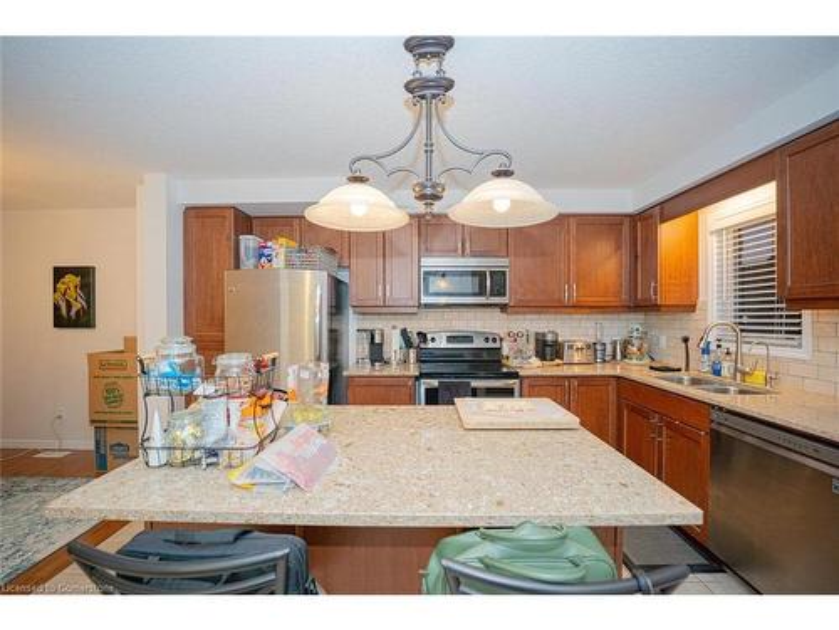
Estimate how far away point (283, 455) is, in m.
1.00
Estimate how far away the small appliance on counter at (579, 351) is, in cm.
342.8
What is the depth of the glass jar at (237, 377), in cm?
118.7
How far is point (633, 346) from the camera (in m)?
3.47
